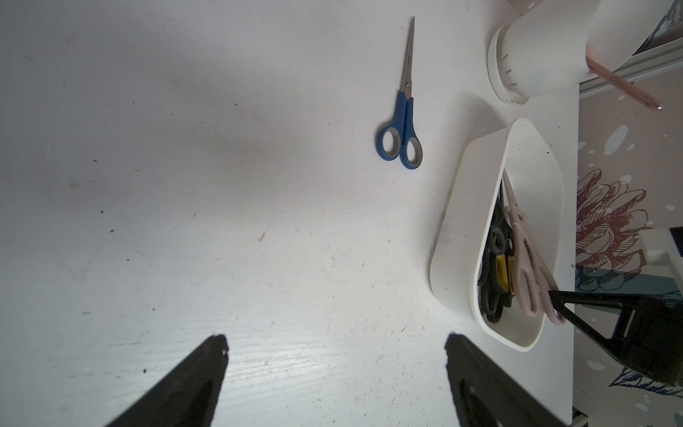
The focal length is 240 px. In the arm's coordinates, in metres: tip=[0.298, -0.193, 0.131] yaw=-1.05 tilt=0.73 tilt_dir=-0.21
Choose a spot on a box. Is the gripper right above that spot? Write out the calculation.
Box: pixel (462, 221)
Where the gripper would land: (263, 281)
Error right in the image ≈ 0.213 m
Error up in the image ≈ 0.046 m
Image right, in the arm's axes = (cos(yaw), sin(yaw)) = (cos(-1.05), sin(-1.05)) = (0.498, -0.867)
Image up, in the arm's axes = (-sin(yaw), cos(yaw)) = (0.867, 0.498)
Move = error right * image right + error up * image up = 0.213 * (0.498, -0.867) + 0.046 * (0.867, 0.498) = (0.146, -0.162) m
New position = tip + move = (0.298, -0.193) + (0.146, -0.162) = (0.444, -0.355) m
Distance to move = sqrt(0.146^2 + (-0.162)^2) = 0.218 m
Lined up (within 0.02 m)? 0.218 >= 0.02, so no
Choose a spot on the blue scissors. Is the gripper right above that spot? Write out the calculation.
Blue scissors: pixel (403, 122)
Where the gripper would land: (263, 281)
Error right in the image ≈ 0.148 m
Error up in the image ≈ 0.150 m
Image right, in the arm's axes = (cos(yaw), sin(yaw)) = (cos(-1.05), sin(-1.05)) = (0.498, -0.867)
Image up, in the arm's axes = (-sin(yaw), cos(yaw)) = (0.867, 0.498)
Move = error right * image right + error up * image up = 0.148 * (0.498, -0.867) + 0.150 * (0.867, 0.498) = (0.204, -0.054) m
New position = tip + move = (0.298, -0.193) + (0.204, -0.054) = (0.502, -0.247) m
Distance to move = sqrt(0.204^2 + (-0.054)^2) = 0.211 m
Lined up (within 0.02 m)? 0.211 >= 0.02, so no
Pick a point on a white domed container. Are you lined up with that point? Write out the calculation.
White domed container: pixel (547, 56)
Where the gripper would land: (263, 281)
Error right in the image ≈ 0.335 m
Error up in the image ≈ 0.244 m
Image right, in the arm's axes = (cos(yaw), sin(yaw)) = (cos(-1.05), sin(-1.05)) = (0.498, -0.867)
Image up, in the arm's axes = (-sin(yaw), cos(yaw)) = (0.867, 0.498)
Move = error right * image right + error up * image up = 0.335 * (0.498, -0.867) + 0.244 * (0.867, 0.498) = (0.378, -0.169) m
New position = tip + move = (0.298, -0.193) + (0.378, -0.169) = (0.676, -0.362) m
Distance to move = sqrt(0.378^2 + (-0.169)^2) = 0.414 m
Lined up (within 0.02 m)? 0.414 >= 0.02, so no
